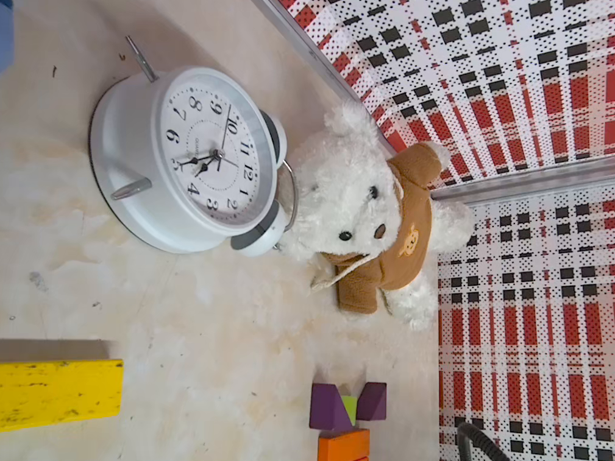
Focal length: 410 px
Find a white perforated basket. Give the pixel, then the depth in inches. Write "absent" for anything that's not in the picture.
absent

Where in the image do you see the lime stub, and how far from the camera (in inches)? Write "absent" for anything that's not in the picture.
(348,408), 17.1 in

